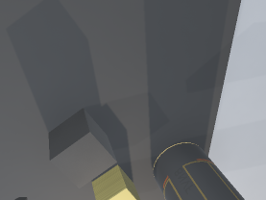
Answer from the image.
range to the spot at pixel (164, 35) (centimeters) = 22.4
the cube at pixel (116, 194) depth (from camera) (centimeters) = 24.4
distance camera to the spot at pixel (2, 188) (centimeters) = 24.3
